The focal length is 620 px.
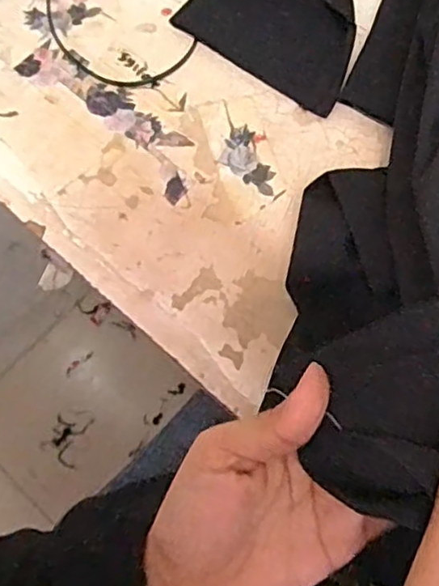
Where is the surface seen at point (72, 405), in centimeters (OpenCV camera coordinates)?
(-26.0, 19.7, 119.4)

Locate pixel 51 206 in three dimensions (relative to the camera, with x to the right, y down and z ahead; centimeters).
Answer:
(-12.1, -6.6, 46.6)

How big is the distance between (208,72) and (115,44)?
8.3 centimetres

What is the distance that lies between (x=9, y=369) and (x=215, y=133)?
850 mm

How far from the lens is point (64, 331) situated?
47.74 inches

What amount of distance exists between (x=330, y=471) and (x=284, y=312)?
0.18 meters

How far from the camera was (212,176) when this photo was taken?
462 mm

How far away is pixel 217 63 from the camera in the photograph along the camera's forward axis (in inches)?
19.28

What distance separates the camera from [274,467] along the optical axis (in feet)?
0.87

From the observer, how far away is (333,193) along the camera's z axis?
0.39 meters

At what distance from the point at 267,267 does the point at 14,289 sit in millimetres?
711

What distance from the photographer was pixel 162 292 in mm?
440

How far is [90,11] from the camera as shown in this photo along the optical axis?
1.686ft

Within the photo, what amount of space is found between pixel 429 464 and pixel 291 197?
254 millimetres

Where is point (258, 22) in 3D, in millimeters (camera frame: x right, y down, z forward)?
(33, -228, 493)

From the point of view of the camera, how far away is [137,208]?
0.46m

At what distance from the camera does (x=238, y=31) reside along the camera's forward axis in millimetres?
493
